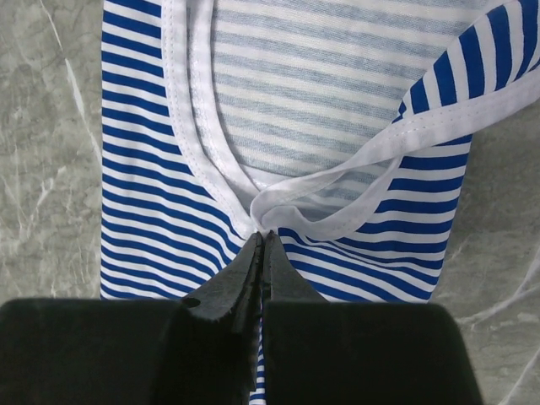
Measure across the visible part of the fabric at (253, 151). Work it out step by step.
Actual size ~ 19.0 cm
Edges: (103, 151), (468, 151)
Size in the image = 468 - 103 = 365 px
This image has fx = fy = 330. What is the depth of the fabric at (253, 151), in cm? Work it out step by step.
Depth = focal length * actual size / size in the image = 330 * 19.0 / 365 = 17.2 cm
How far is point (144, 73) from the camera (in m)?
0.173
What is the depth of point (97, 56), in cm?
18.2
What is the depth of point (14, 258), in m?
0.250
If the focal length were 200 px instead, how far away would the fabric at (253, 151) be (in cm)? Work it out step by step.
Depth = focal length * actual size / size in the image = 200 * 19.0 / 365 = 10.4 cm
